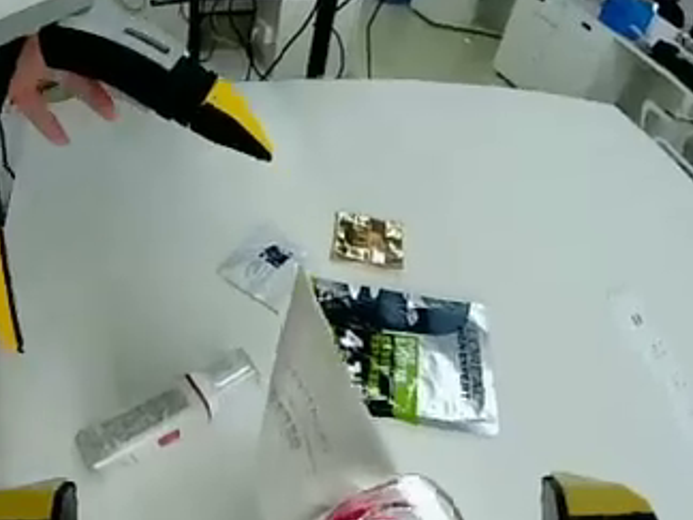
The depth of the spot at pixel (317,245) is 15.5 in.
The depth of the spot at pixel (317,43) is 31.6 in.
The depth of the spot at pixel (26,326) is 10.9 in.
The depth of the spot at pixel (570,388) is 13.5 in.
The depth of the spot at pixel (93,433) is 8.5 in.
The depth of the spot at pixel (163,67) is 7.6 in.
